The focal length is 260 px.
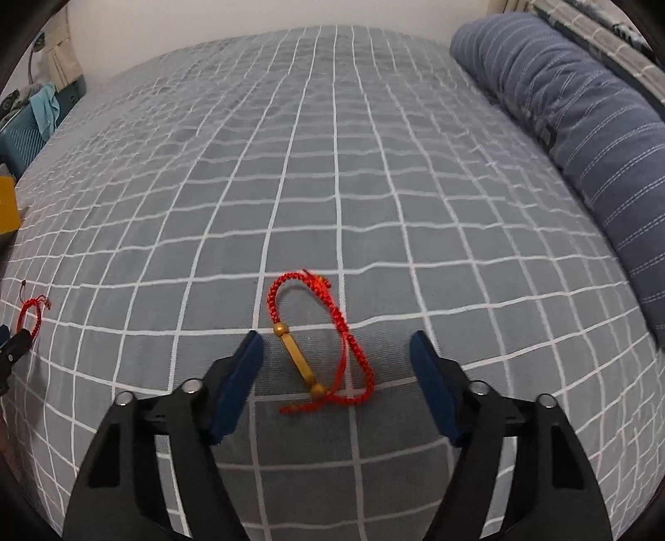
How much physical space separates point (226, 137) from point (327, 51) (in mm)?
444

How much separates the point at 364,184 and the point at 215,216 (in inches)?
5.02

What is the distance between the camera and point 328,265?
16.2 cm

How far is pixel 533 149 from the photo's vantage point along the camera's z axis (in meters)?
0.320

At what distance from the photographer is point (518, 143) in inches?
12.48

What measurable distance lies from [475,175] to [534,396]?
0.737 ft

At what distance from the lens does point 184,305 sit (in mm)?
137

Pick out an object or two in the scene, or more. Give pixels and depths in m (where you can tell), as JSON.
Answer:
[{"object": "golden bar", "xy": [297, 358], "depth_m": 0.121}, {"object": "blue striped pillow", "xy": [582, 125]}, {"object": "blue basket", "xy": [25, 137]}]

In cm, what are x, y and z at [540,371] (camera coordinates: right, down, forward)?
(13.2, 6.6, 12.0)

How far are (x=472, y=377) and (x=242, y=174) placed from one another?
243 millimetres

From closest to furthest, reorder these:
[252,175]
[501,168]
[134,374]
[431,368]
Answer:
1. [431,368]
2. [134,374]
3. [252,175]
4. [501,168]

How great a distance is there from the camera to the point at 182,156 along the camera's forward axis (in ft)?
0.774

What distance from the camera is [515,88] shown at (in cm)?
32.1

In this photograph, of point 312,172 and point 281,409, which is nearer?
point 281,409

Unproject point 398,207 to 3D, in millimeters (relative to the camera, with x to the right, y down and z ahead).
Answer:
(48, -51, 199)

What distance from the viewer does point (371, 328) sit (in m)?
0.138

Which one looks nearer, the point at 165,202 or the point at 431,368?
the point at 431,368

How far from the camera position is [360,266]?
163 mm
